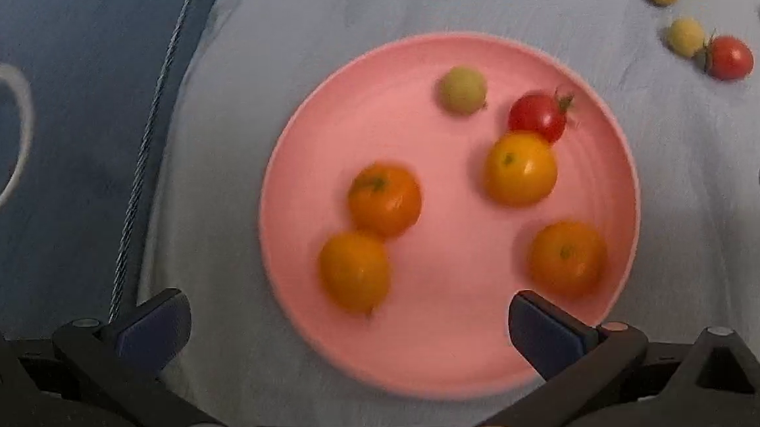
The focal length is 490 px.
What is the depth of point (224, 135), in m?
0.294
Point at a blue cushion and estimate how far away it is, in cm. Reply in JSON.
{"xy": [90, 13], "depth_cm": 24.4}
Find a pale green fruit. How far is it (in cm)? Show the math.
Pixel: (462, 90)
Edge pixels: (437, 91), (487, 91)
Size in the image = 487 - 437 = 50 px
True size: about 2.9 cm
Distance = focal length * true size / size in the image = 490 * 2.9 / 50 = 28.4 cm
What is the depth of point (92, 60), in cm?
24.4
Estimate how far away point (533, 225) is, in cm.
24.2
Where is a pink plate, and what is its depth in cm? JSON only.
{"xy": [432, 355], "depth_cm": 22.8}
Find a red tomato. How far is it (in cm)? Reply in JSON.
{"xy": [539, 116], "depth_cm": 24.5}
